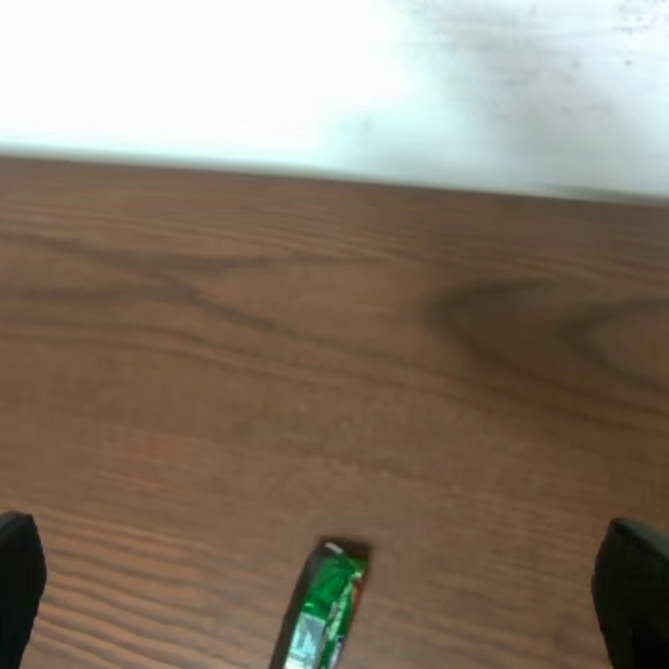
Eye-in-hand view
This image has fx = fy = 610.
1. Horizontal and vertical move so the jaws point at the green packet?
(A) right 0.3 cm; down 20.4 cm
(B) right 0.3 cm; up 20.4 cm
(A) right 0.3 cm; down 20.4 cm
2. If I'm looking through this camera, how far away is the green packet?
(A) 31.9 cm
(B) 15.5 cm
(C) 65.8 cm
(D) 7.5 cm
(A) 31.9 cm
